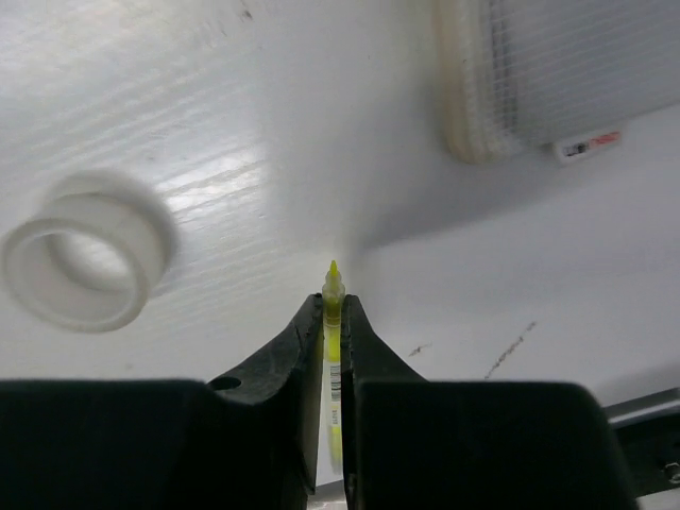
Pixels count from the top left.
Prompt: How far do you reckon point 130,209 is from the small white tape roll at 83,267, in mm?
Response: Around 34 mm, point to point.

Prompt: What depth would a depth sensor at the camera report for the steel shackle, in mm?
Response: I don't see the steel shackle anywhere in the frame.

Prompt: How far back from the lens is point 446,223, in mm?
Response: It's about 164 mm away.

